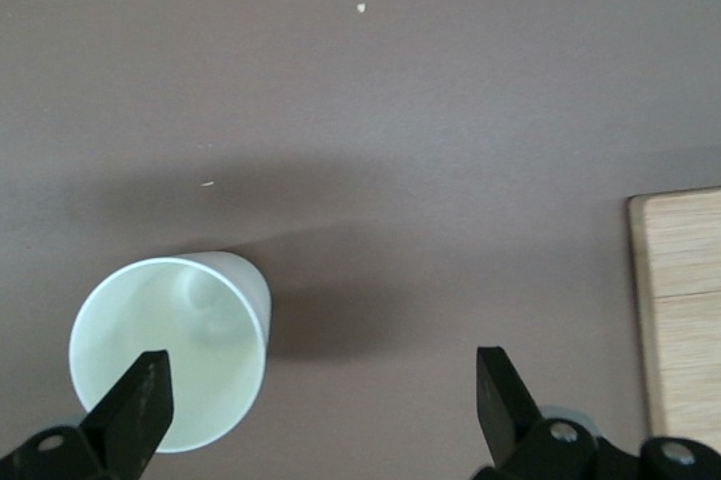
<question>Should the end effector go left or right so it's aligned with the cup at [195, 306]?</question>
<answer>left</answer>
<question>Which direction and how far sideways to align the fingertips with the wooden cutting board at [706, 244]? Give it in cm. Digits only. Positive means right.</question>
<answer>+19.6</answer>
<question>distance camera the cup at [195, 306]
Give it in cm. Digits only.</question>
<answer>27.9</answer>
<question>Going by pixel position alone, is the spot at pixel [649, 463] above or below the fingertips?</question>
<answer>below</answer>
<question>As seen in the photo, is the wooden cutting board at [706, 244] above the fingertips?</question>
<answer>yes</answer>
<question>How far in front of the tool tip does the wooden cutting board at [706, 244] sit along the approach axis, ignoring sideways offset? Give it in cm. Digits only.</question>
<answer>10.6</answer>
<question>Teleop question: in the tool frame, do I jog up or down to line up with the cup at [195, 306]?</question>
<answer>down</answer>
